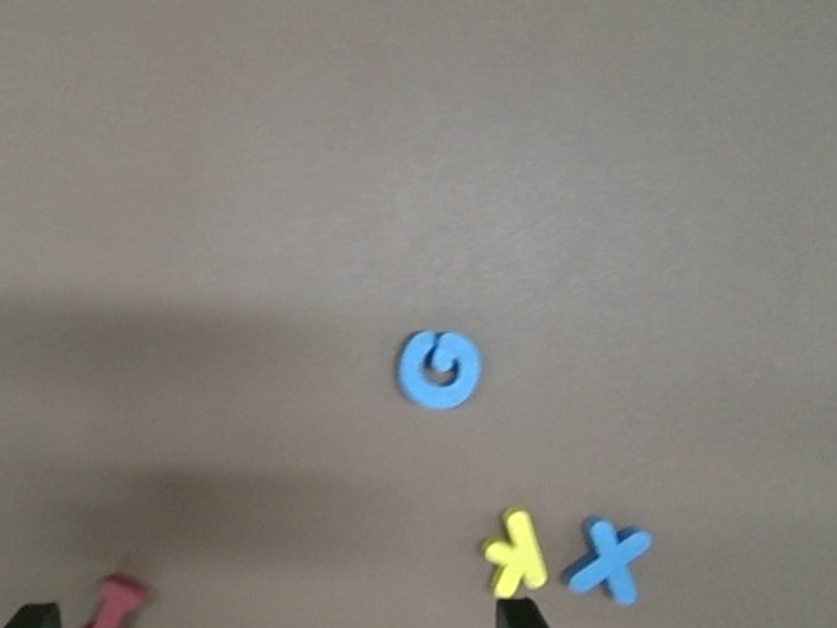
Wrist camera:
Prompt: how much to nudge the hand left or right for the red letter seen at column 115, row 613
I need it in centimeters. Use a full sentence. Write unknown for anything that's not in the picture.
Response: The left/right displacement of the red letter seen at column 115, row 613 relative to the tool tip is 7.4 cm left.

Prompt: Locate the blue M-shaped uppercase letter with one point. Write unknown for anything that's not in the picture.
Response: unknown

